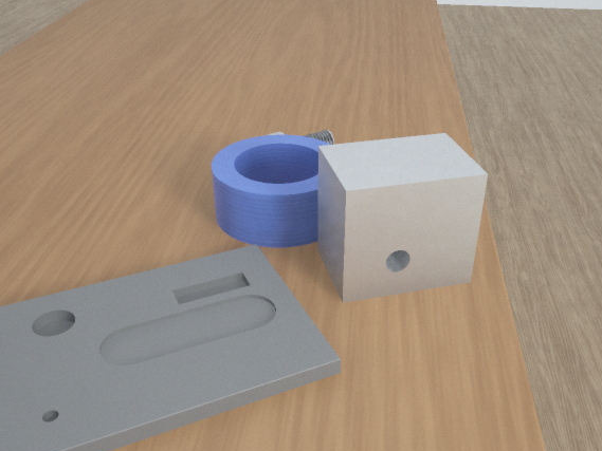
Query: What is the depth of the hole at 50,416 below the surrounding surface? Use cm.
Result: ~0.5cm
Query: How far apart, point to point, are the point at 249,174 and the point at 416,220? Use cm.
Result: ~19.3cm
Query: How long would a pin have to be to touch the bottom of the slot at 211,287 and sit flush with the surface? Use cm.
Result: ~0.6cm
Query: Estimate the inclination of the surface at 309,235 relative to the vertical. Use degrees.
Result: ~0 degrees
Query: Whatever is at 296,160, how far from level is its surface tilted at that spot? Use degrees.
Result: ~90 degrees
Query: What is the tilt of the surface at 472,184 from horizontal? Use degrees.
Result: ~90 degrees
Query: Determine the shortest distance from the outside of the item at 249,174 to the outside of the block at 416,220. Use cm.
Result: ~1.1cm
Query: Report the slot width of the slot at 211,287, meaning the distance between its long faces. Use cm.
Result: ~1.7cm
